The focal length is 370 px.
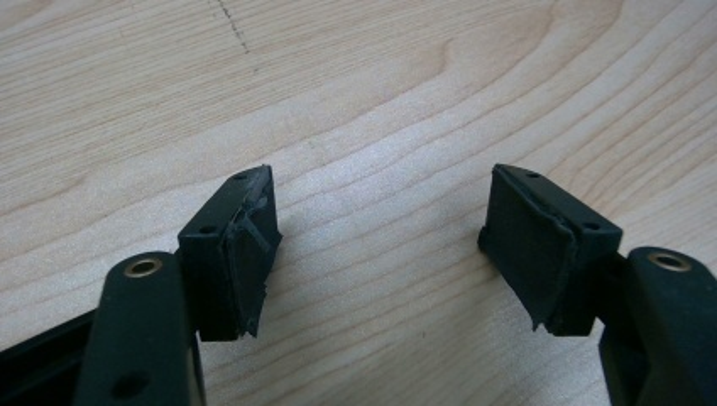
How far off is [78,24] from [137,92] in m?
0.05

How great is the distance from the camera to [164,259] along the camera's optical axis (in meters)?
0.07

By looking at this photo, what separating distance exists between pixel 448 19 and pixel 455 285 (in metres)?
0.11

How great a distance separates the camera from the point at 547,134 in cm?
12.7

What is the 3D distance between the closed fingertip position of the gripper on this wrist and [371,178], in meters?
0.01

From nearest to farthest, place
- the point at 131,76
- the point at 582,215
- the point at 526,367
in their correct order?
the point at 582,215, the point at 526,367, the point at 131,76

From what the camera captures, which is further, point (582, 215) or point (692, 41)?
point (692, 41)

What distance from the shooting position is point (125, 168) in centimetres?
11.9

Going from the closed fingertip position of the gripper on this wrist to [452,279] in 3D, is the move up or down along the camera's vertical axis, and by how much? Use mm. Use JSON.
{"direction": "down", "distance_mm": 26}

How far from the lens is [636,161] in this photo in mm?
123

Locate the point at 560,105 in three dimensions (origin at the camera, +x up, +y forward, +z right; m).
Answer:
(0.036, 0.133, 0.074)

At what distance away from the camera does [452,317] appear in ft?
0.33

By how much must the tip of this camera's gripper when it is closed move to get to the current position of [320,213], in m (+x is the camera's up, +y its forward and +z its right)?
(-0.008, 0.005, -0.016)

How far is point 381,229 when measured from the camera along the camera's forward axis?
0.11 meters

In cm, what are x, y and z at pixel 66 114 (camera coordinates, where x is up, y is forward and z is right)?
(3.2, 12.9, -10.3)

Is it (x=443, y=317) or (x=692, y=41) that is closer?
(x=443, y=317)

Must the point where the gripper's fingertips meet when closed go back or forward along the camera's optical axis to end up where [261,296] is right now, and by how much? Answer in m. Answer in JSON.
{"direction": "back", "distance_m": 0.020}

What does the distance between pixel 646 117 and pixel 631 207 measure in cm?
4.0

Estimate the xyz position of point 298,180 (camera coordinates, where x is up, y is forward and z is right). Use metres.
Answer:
(0.007, 0.118, -0.019)

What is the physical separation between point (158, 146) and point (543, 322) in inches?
4.88

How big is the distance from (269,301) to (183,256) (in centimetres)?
3.9

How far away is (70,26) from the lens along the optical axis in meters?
0.15

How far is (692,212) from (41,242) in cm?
19.9

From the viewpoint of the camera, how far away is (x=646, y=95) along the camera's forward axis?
0.14m

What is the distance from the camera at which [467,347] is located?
96mm

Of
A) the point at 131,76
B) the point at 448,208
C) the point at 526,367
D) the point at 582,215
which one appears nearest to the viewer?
the point at 582,215

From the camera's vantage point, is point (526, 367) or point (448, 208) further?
point (448, 208)
